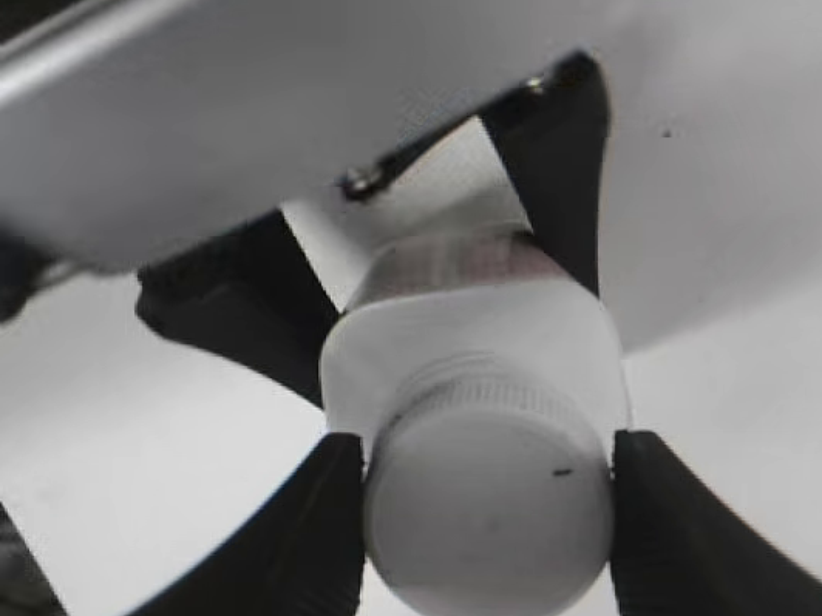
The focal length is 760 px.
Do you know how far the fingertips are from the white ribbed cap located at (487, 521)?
Looks like 0.5 in.
